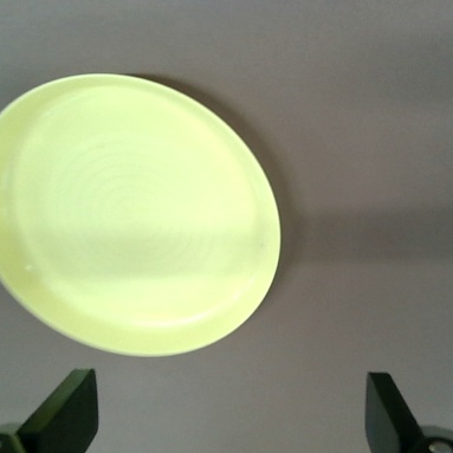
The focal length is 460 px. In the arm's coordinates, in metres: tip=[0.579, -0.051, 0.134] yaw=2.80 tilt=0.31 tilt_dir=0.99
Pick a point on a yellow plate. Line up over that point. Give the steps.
Yellow plate: pixel (123, 209)
Where the gripper would land: (262, 230)
Gap right in the picture ≈ -0.087 m
Gap up in the picture ≈ 0.011 m
Picture right, in the arm's axes = (cos(yaw), sin(yaw)) = (cos(2.80), sin(2.80)) = (-0.942, 0.335)
Picture up, in the arm's axes = (-sin(yaw), cos(yaw)) = (-0.335, -0.942)
Move = gap right × picture right + gap up × picture up = -0.087 × (-0.942, 0.335) + 0.011 × (-0.335, -0.942) = (0.078, -0.040) m
New position = tip + move = (0.579, -0.051) + (0.078, -0.040) = (0.657, -0.091) m
Length of the move = √(0.078² + (-0.040)²) = 0.088 m
Lined up before moving (within 0.02 m)? 0.088 ≥ 0.02, so no
